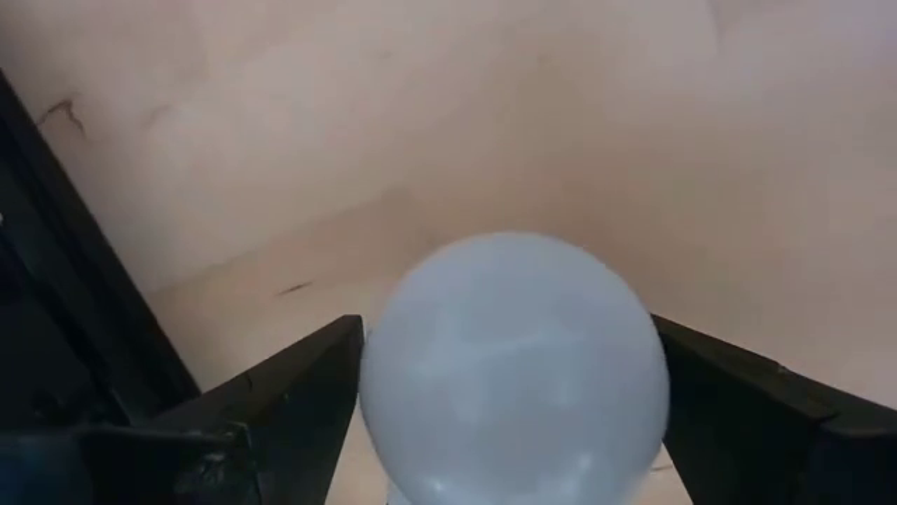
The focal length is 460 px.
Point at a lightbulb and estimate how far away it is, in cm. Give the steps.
Pixel: (515, 383)
Opposite edges: (362, 368), (665, 368)
Size in the image = 665 - 362 = 303 px
Physical size ≈ 5.4 cm
Depth = focal length * physical size / size in the image = 460 * 5.4 / 303 = 8.2 cm
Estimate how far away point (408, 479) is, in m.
0.078
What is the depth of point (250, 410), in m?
0.060
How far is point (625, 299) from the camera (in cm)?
7.9
